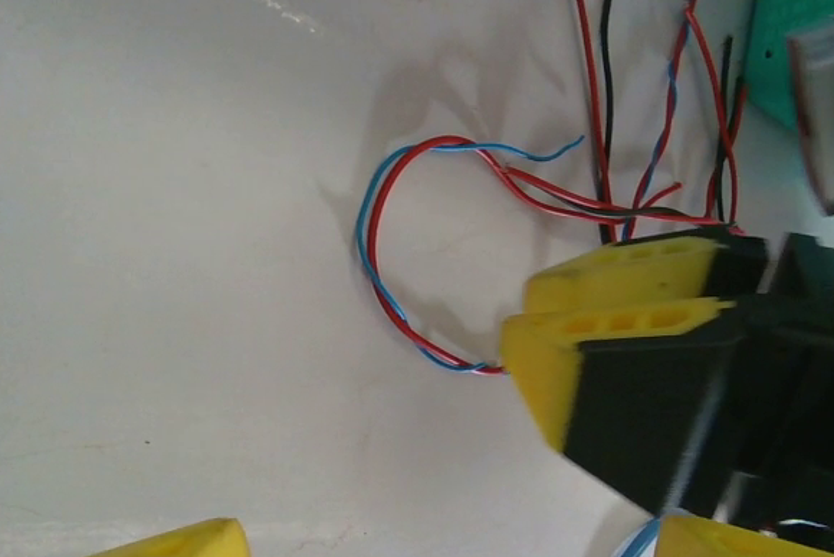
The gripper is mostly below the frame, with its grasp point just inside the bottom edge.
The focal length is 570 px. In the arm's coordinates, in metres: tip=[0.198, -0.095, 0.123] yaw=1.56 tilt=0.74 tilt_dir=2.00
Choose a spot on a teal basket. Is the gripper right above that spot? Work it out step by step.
Teal basket: at (781, 12)
Spot straight below the gripper: (227, 408)
Offset right in the image ≈ 0.315 m
Offset up in the image ≈ 0.179 m
Image right, in the arm's axes = (cos(yaw), sin(yaw)) = (cos(1.56), sin(1.56)) = (0.011, 1.000)
Image up, in the arm's axes = (-sin(yaw), cos(yaw)) = (-1.000, 0.011)
Move = offset right × image right + offset up × image up = 0.315 × (0.011, 1.000) + 0.179 × (-1.000, 0.011) = (-0.176, 0.317) m
New position = tip + move = (0.198, -0.095) + (-0.176, 0.317) = (0.022, 0.222) m
Length of the move = √((-0.176)² + 0.317²) = 0.363 m
Lined up (within 0.02 m)? 0.363 ≥ 0.02, so no
